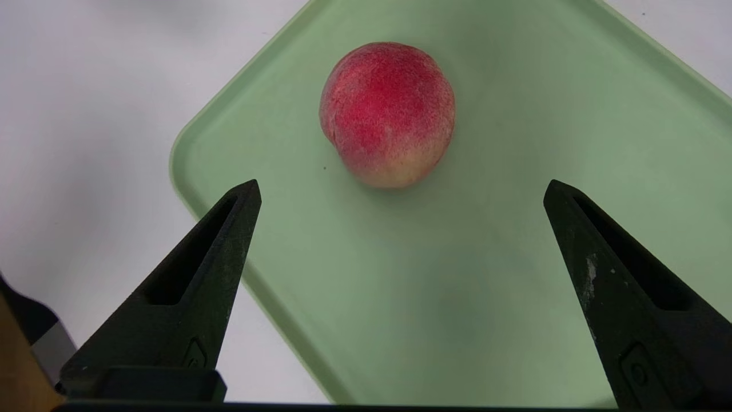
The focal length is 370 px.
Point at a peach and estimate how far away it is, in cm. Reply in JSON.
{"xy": [387, 99], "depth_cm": 16.7}
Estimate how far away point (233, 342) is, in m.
0.25
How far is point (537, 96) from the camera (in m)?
0.22
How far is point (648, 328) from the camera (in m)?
0.07
